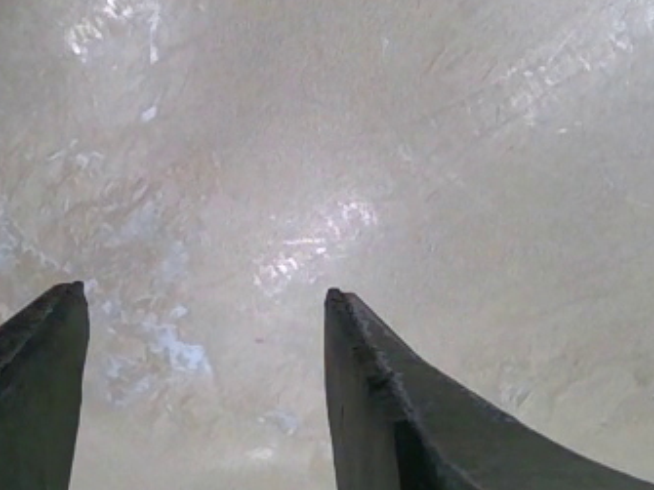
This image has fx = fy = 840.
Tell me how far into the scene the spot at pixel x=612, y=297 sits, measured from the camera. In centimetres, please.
Estimated at 29.8 centimetres.

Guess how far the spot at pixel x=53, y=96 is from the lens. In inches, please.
Roughly 10.0 inches.

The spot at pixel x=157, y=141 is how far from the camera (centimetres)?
About 26.3 centimetres.

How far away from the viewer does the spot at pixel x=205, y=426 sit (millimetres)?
Its depth is about 311 millimetres.

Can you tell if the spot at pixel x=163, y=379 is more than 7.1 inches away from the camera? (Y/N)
Y

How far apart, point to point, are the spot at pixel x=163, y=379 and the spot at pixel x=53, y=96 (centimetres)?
Straight line: 10.9 centimetres.

